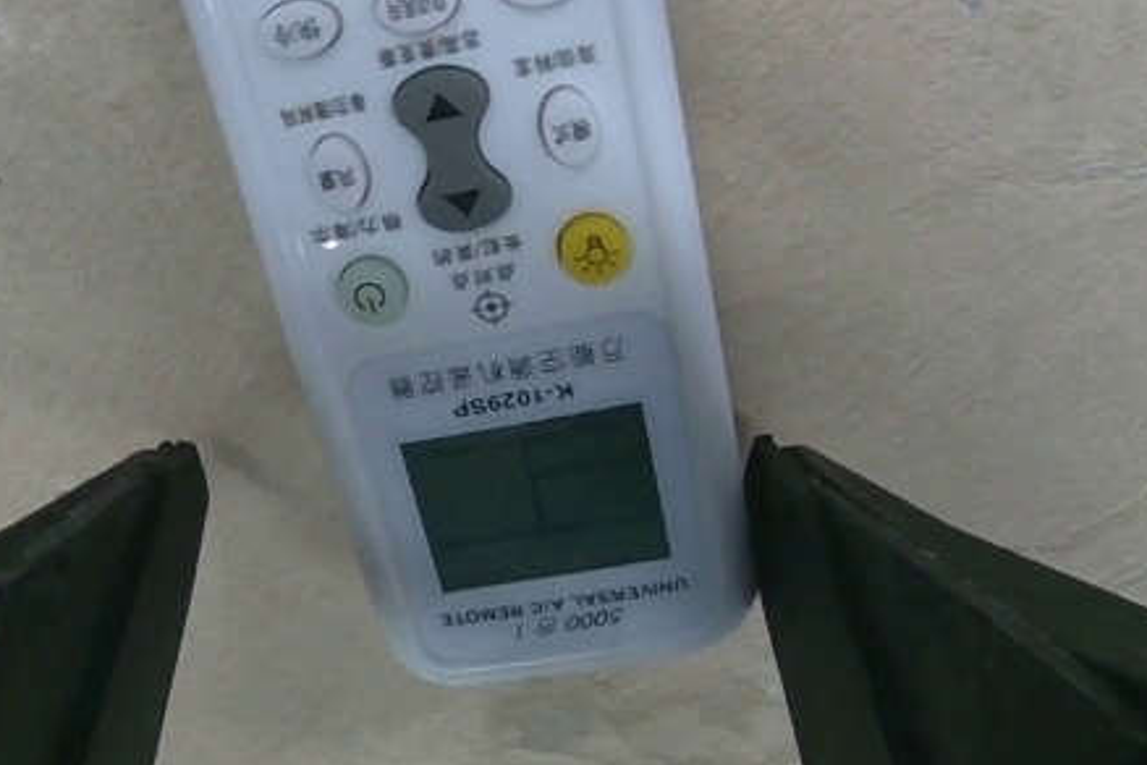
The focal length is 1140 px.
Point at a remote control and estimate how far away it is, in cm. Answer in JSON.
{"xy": [420, 74], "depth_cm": 11.8}
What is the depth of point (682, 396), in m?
0.131
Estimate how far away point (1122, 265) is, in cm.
14.7
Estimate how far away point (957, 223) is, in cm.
14.6
